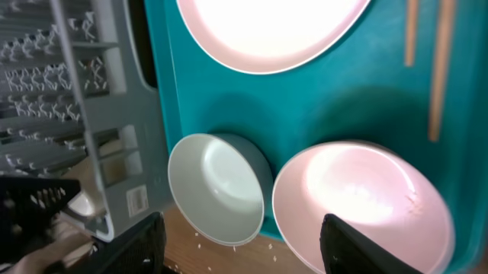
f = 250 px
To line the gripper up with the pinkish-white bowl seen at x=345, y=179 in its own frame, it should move 9.1 cm right and 5.6 cm down.
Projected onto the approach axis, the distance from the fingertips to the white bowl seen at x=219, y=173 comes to 18.3 cm.
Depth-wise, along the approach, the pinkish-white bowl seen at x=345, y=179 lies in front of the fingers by 11.4 cm.
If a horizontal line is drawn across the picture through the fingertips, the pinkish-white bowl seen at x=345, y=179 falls above it.
